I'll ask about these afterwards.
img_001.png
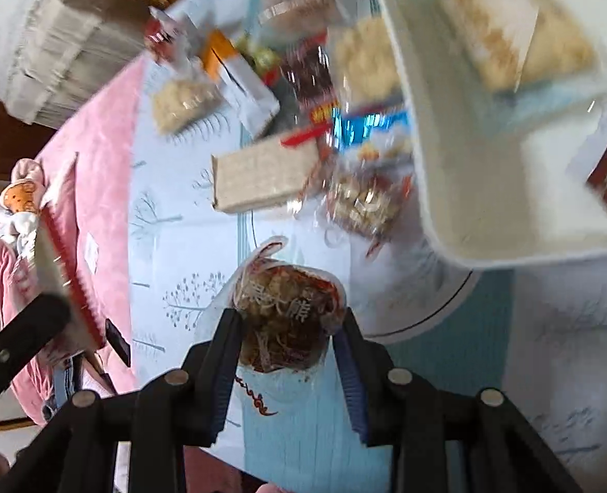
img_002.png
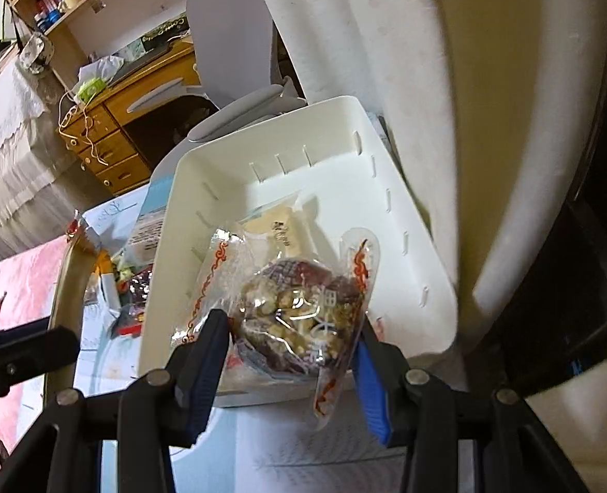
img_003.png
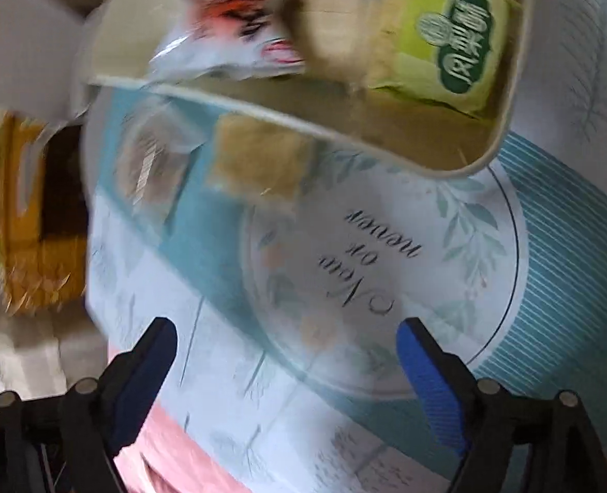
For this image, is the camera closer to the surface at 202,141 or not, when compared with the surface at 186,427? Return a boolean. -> True
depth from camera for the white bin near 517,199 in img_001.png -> Around 16.6cm.
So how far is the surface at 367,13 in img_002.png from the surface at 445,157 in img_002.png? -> Around 10.1cm.
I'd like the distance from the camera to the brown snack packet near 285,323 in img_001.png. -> Around 11.9cm.
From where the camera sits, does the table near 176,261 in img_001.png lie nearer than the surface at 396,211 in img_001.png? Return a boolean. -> False
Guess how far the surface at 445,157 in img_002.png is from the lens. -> Around 10.1cm.
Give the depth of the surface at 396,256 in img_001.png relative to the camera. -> Around 21.3cm.
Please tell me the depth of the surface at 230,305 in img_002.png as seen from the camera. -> Around 11.6cm.
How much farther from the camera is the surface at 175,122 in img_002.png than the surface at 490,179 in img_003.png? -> 144.5cm.
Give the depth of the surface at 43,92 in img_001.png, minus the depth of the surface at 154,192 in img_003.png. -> 103.5cm.
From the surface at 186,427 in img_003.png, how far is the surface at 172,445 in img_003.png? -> Around 43.0cm.
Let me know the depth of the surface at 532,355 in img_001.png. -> Around 16.0cm.
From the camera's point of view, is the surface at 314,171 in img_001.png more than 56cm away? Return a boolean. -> False
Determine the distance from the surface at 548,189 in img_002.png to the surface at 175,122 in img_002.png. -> Around 183.9cm.
